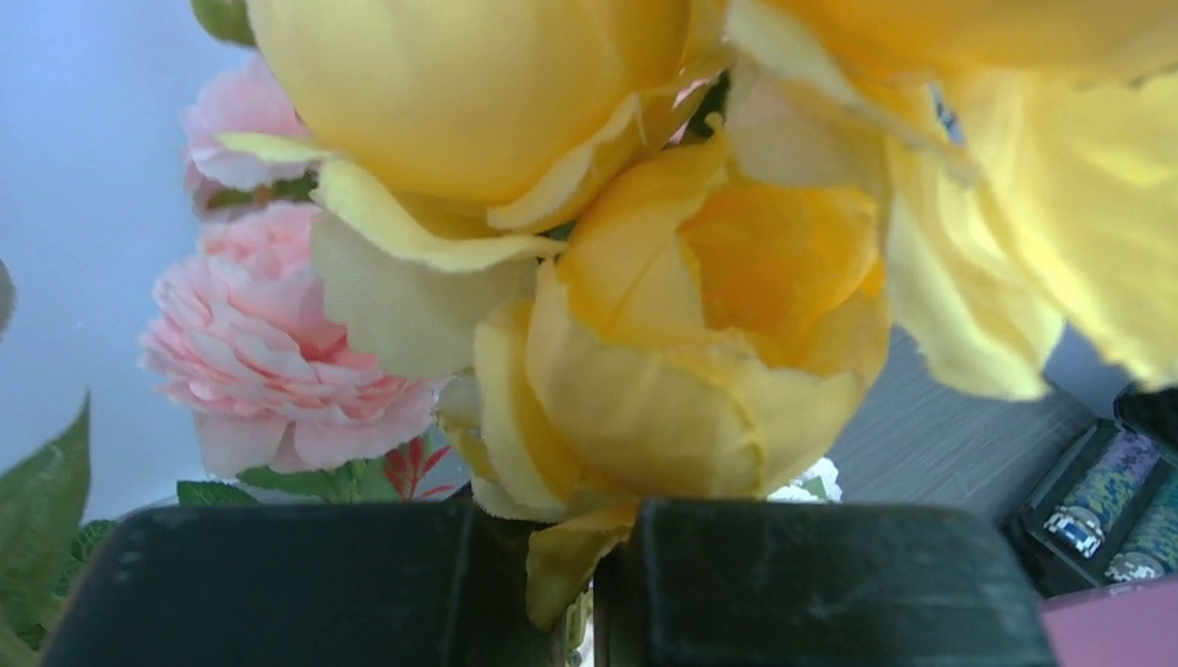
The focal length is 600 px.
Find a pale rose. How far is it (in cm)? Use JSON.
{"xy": [300, 406], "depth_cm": 13.5}
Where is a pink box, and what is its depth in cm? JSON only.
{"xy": [1110, 624], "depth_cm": 37.3}
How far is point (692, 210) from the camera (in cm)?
6.5
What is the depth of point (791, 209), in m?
0.068
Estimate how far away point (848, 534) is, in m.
0.033
